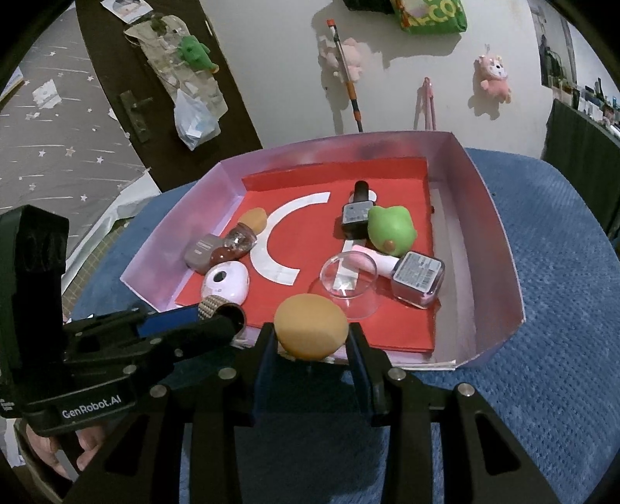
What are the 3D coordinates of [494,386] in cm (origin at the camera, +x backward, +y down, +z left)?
(-10.5, 7.6, -11.9)

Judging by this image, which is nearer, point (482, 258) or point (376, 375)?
point (376, 375)

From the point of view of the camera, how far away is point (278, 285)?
0.700 ft

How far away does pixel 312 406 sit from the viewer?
13.8 centimetres

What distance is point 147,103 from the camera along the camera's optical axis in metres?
0.62

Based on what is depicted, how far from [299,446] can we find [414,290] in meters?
0.13

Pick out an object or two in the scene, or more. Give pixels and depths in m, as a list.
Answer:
- smooth tan rounded sponge [310, 325]: 0.110 m

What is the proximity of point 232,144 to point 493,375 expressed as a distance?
4.710ft

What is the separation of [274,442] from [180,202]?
27.6 centimetres

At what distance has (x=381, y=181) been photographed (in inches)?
10.34

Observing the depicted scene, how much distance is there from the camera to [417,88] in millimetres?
840

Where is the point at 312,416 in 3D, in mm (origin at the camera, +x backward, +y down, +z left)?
(-133, 96, -1)

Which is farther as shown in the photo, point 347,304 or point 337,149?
point 337,149

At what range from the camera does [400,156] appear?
236mm

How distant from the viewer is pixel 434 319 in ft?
0.49

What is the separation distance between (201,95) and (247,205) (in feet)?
3.32

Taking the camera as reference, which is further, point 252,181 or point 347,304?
point 252,181

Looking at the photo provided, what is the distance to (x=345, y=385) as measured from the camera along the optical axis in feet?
0.47
